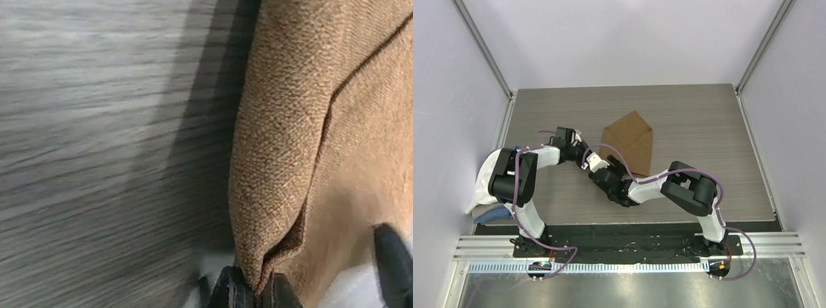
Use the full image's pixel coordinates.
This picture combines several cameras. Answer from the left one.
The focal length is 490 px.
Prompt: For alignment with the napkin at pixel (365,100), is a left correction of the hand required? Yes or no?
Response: no

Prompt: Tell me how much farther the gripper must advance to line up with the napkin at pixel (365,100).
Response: about 0.068 m

